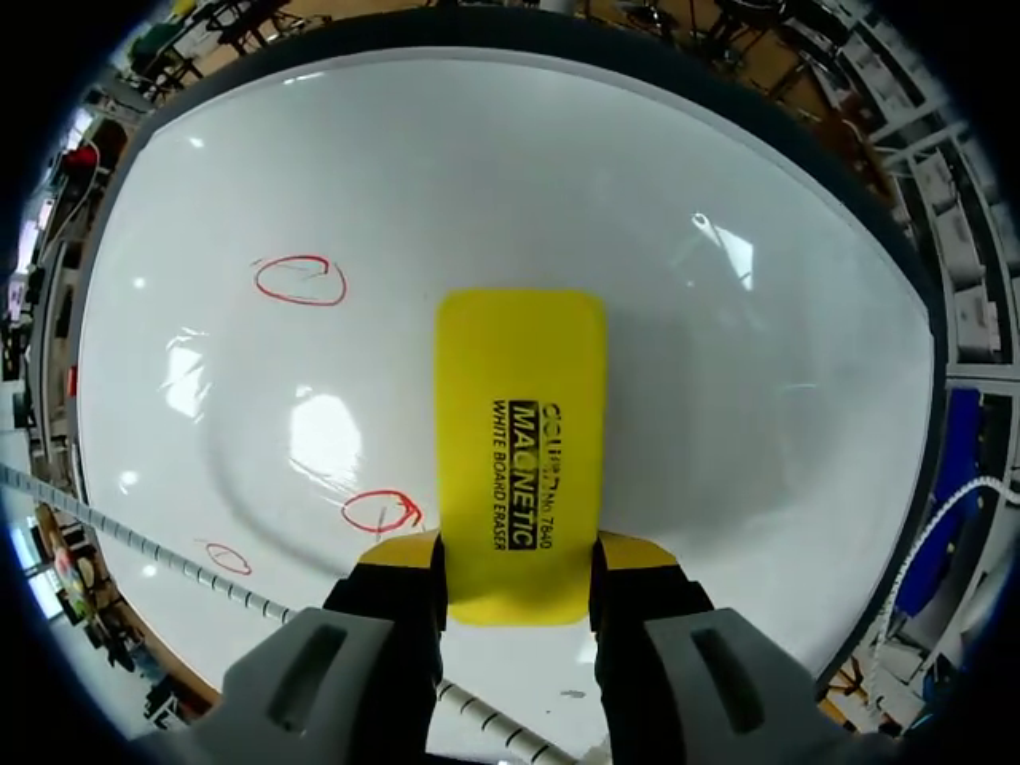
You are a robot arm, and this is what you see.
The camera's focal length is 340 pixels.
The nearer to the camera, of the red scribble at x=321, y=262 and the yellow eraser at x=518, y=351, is the yellow eraser.
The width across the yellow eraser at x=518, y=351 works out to 4.3 cm.
